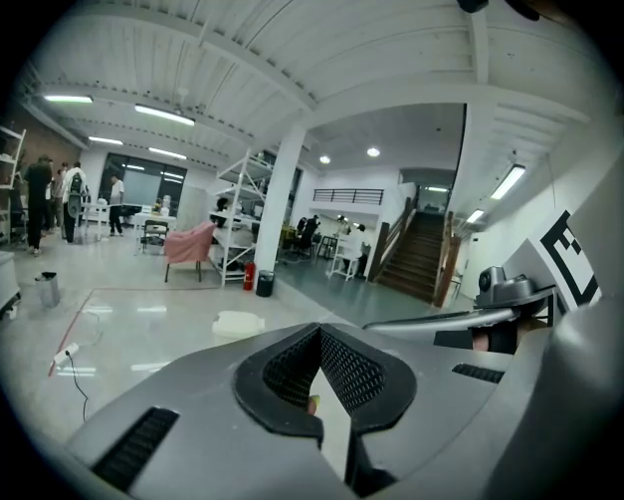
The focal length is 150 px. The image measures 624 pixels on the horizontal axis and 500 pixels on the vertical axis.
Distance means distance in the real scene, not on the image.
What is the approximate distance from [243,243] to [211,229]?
1.020 ft

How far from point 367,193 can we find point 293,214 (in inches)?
90.69

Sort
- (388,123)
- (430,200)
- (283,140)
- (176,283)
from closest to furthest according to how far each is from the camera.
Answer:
(176,283), (283,140), (388,123), (430,200)

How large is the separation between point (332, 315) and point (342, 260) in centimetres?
115.2

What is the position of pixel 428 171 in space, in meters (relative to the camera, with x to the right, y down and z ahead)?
(2.839, -1.924, 2.865)

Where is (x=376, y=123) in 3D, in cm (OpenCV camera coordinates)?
(118.1, -235.1, 214.5)

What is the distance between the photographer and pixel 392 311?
42.31 inches

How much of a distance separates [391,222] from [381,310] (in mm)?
1399

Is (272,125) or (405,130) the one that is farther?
(405,130)

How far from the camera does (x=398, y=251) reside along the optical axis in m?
2.194

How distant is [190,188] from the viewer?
256.4 centimetres

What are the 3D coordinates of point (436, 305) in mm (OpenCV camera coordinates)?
(1297, 580, 1243)

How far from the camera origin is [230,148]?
200.3 centimetres

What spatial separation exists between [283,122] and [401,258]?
2337 mm

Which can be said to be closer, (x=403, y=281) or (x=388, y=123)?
(x=403, y=281)

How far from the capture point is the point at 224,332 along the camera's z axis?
44.7 centimetres

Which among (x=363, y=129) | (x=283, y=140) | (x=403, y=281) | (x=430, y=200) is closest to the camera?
(x=283, y=140)

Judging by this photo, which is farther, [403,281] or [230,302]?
[403,281]

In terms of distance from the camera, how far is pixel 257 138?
164.4 cm

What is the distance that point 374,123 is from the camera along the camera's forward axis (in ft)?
7.091

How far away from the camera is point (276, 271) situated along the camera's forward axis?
1460 mm

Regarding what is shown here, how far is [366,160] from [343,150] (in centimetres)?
69.5

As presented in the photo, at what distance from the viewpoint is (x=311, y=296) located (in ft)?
3.558
